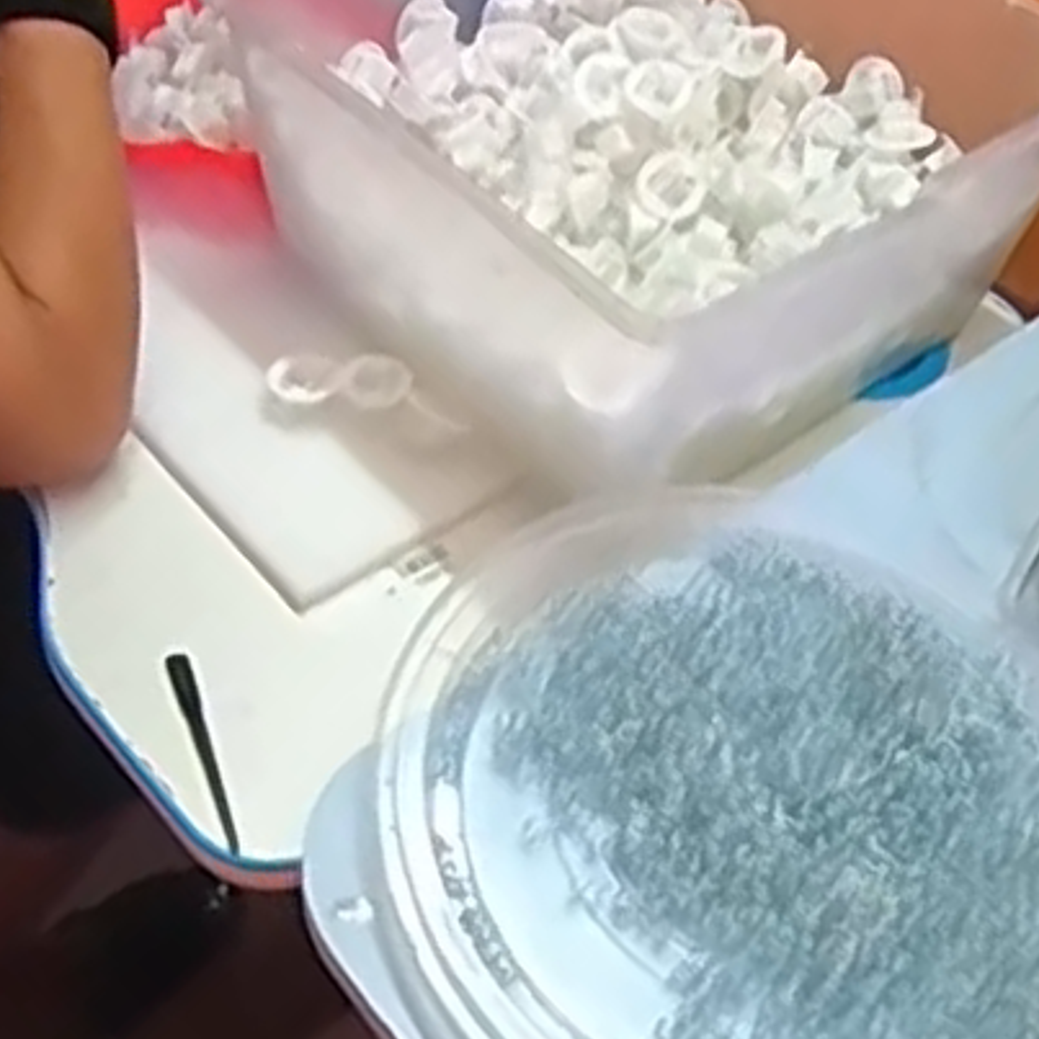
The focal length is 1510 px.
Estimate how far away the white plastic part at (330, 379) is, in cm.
66.8
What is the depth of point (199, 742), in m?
0.560
